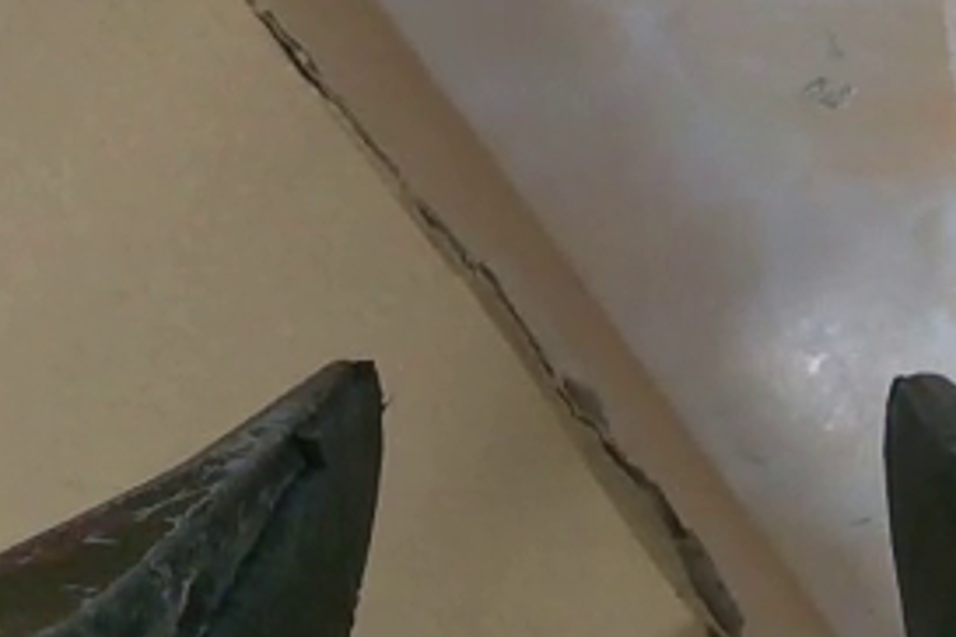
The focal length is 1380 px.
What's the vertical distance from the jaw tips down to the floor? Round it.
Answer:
5 centimetres
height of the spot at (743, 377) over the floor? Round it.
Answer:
0 centimetres
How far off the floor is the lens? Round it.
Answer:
19 centimetres
